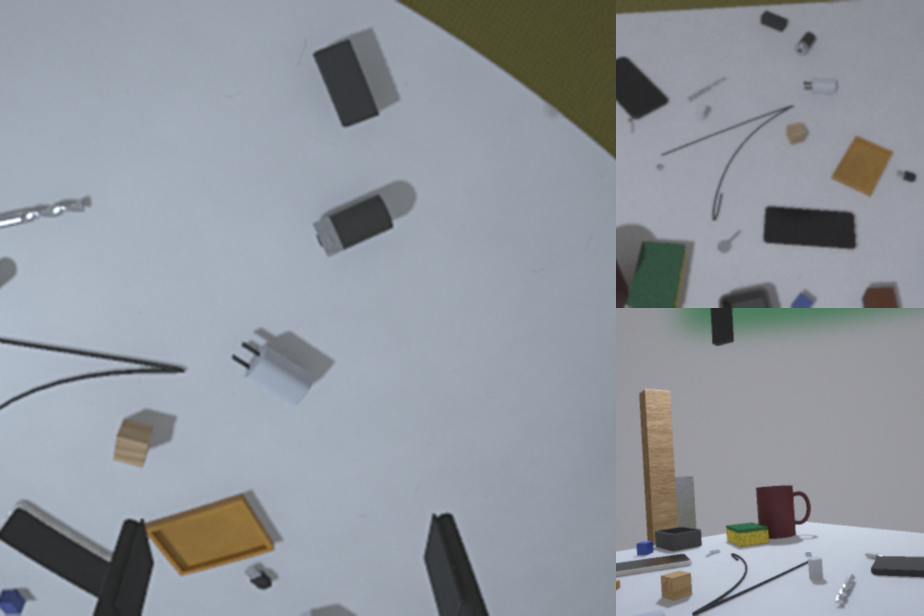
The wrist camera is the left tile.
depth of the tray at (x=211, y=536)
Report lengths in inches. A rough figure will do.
approximately 18in
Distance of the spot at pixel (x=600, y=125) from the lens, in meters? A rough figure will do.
approximately 1.19m
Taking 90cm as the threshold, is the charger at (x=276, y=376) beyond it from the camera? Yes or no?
no
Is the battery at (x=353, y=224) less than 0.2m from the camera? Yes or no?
no
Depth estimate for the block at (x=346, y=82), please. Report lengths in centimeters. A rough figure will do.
approximately 32cm
